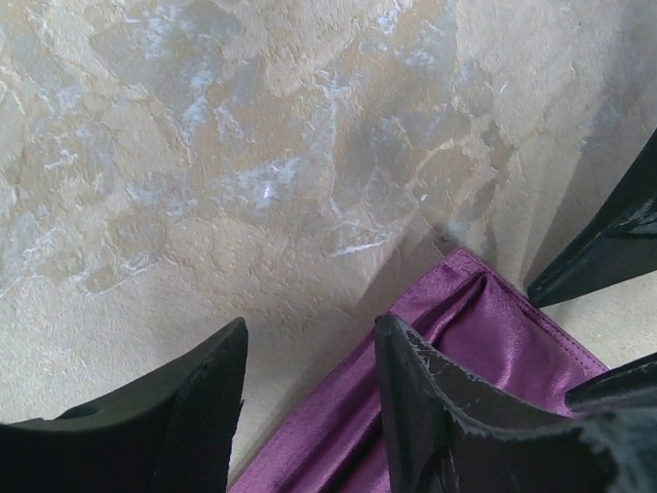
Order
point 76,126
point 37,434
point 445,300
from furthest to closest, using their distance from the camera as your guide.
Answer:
point 445,300
point 76,126
point 37,434

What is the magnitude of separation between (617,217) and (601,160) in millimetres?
54

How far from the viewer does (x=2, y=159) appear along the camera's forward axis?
0.440 ft

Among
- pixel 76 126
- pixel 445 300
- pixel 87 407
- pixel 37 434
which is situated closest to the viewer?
pixel 37 434

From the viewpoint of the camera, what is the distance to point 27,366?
0.143 metres

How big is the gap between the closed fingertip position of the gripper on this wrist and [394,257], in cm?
3.8

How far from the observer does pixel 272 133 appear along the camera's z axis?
0.148m

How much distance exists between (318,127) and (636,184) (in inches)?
3.88

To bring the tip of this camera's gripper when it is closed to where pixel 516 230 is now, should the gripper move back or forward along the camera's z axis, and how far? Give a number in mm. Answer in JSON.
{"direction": "forward", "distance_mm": 21}

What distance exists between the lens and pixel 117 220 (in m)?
0.142

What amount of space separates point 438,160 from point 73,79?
0.121 meters

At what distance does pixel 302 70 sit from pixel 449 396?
0.368ft

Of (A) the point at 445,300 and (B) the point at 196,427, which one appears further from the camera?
(A) the point at 445,300

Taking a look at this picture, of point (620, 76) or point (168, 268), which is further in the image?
point (620, 76)

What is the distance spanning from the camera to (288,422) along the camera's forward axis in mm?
159

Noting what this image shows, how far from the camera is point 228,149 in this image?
146 millimetres

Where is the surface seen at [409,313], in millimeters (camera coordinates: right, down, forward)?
(30, 25, 161)

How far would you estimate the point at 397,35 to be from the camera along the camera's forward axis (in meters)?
0.151

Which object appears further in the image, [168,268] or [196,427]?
[168,268]

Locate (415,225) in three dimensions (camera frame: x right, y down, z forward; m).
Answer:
(0.032, -0.008, 0.161)

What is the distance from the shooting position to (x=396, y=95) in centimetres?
15.3

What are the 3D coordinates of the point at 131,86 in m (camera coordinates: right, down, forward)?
(-0.061, -0.049, 0.138)

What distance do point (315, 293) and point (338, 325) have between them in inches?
0.58

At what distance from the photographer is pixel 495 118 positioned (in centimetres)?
16.1

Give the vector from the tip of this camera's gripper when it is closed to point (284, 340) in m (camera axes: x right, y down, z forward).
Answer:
(-0.012, 0.007, 0.009)

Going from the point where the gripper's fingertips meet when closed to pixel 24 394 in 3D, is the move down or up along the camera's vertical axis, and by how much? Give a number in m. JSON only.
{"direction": "down", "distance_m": 0.021}

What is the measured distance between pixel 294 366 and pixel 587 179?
0.136 m
